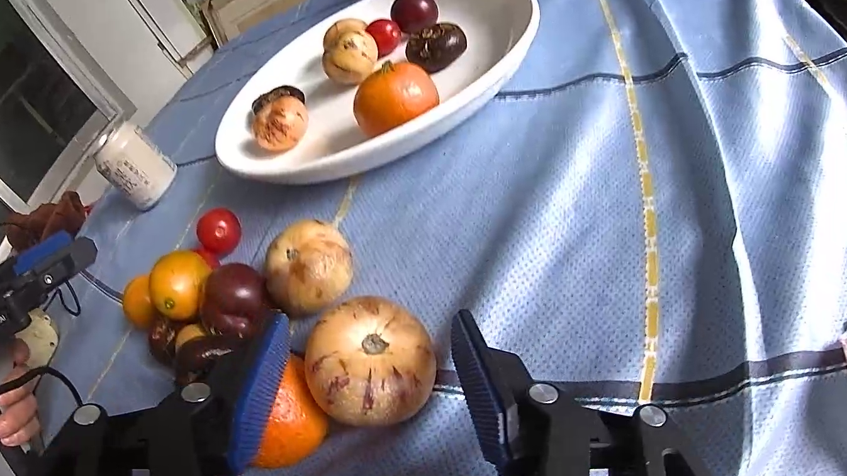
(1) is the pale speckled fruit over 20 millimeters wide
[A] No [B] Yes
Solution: B
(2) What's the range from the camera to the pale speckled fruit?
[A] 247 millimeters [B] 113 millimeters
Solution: B
